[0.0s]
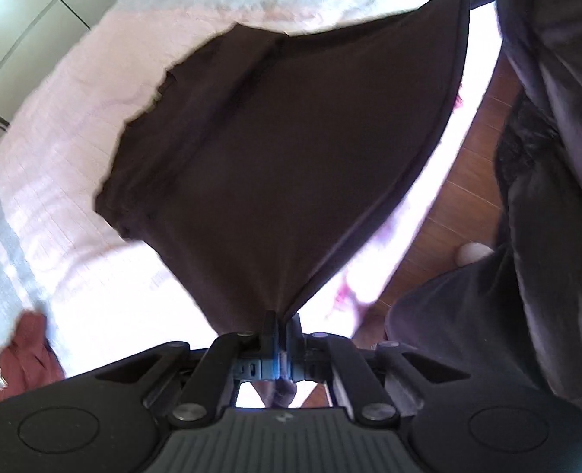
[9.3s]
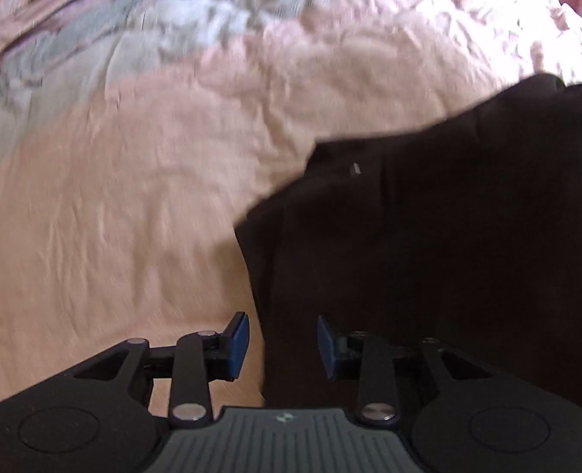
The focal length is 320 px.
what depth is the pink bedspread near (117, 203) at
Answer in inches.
12.4

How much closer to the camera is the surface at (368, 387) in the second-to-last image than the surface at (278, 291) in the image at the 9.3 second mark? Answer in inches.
6.4

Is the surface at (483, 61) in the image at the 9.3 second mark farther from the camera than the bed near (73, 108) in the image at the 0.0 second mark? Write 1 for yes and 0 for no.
0

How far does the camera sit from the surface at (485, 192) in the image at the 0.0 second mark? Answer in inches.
30.8

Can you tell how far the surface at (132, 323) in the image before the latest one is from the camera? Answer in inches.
17.9

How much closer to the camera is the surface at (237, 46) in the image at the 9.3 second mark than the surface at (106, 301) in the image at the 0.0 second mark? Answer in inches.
5.2

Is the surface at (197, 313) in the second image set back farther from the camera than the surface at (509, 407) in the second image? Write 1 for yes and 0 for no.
1

